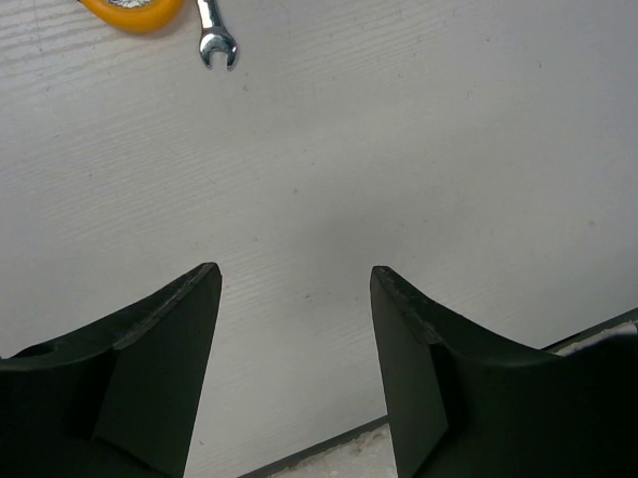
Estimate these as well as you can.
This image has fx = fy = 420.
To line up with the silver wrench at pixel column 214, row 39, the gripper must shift left.
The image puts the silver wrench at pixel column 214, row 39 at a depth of 230 millimetres.
